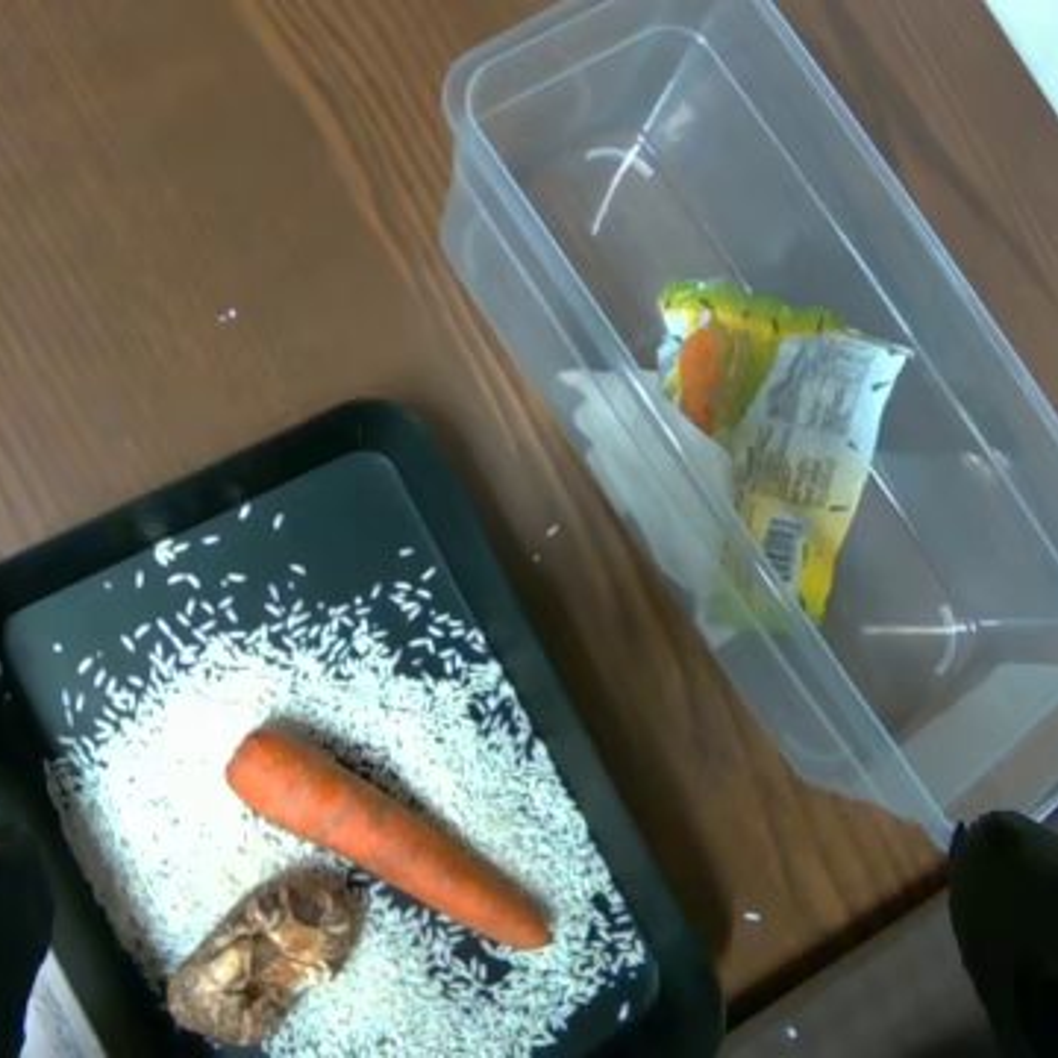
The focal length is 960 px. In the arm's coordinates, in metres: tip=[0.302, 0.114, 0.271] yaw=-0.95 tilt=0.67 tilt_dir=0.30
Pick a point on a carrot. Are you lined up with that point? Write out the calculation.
Carrot: pixel (292, 780)
Going straight down, the gripper lands at: (318, 739)
Offset right in the image ≈ -0.010 m
Offset up in the image ≈ -0.012 m
Image right, in the arm's axes = (cos(yaw), sin(yaw)) = (cos(-0.95), sin(-0.95)) = (0.582, -0.813)
Image up, in the arm's axes = (-sin(yaw), cos(yaw)) = (0.813, 0.582)
Move = offset right * image right + offset up * image up = -0.010 * (0.582, -0.813) + (-0.012) * (0.813, 0.582) = (-0.016, 0.001) m
Target = tip + move = (0.302, 0.114) + (-0.016, 0.001) = (0.286, 0.115) m
Distance to move = sqrt((-0.016)^2 + 0.001^2) = 0.016 m
Lined up (within 0.02 m)? 0.016 < 0.02, so yes
